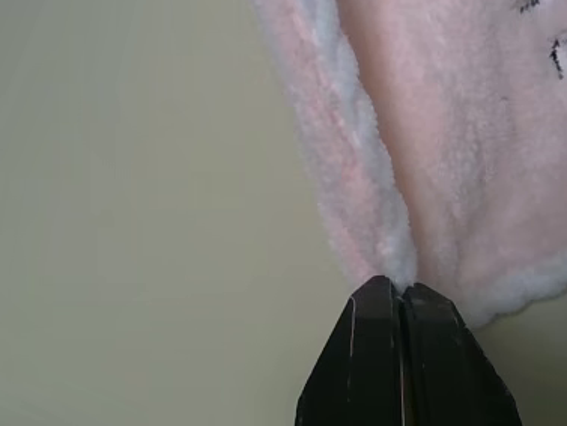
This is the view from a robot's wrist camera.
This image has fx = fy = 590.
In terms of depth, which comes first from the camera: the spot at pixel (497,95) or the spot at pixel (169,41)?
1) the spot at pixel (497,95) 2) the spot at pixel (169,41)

1

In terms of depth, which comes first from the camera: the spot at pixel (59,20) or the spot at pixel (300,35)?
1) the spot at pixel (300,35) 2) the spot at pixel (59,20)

1

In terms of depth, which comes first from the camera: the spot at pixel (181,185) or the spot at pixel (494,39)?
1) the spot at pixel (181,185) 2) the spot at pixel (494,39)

2

